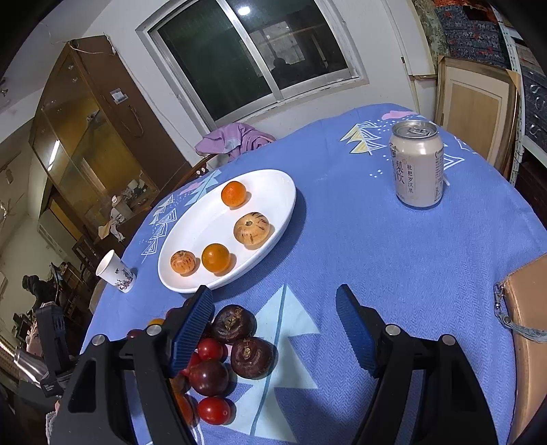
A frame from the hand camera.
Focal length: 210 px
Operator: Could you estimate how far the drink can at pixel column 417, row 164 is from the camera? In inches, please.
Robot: 6.6
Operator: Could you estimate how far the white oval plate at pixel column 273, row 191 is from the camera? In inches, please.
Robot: 13.6
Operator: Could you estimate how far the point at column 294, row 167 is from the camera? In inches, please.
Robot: 15.8
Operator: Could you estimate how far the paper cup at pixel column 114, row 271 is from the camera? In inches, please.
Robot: 13.8
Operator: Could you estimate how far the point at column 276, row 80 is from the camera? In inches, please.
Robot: 44.4
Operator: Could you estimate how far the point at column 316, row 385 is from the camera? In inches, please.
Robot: 5.4
